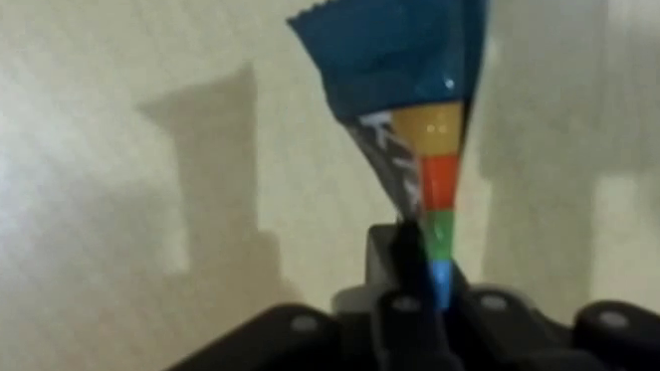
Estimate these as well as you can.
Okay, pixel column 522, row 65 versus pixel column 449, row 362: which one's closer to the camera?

pixel column 449, row 362

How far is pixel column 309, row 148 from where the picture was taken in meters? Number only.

0.239

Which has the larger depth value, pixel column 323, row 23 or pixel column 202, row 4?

pixel column 202, row 4

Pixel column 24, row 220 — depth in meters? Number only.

0.241

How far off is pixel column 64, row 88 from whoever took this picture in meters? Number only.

0.231

